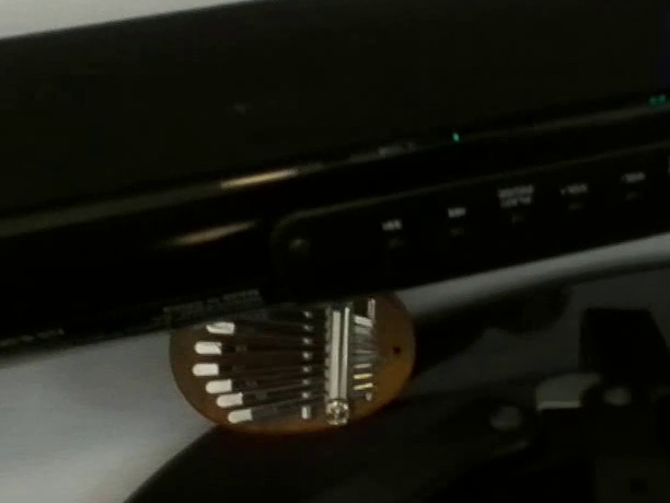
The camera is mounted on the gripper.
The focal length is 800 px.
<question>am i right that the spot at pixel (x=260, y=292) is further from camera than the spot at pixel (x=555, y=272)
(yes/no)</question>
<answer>no</answer>
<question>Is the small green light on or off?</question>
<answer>The small green light is on.</answer>
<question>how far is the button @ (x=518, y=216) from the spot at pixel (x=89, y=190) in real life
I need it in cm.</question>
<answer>8.1</answer>
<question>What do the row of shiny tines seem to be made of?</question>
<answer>metal</answer>
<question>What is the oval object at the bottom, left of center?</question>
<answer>a small kalimba (thumb piano)</answer>
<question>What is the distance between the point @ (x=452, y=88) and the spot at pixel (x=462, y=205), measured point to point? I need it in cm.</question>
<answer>2.4</answer>
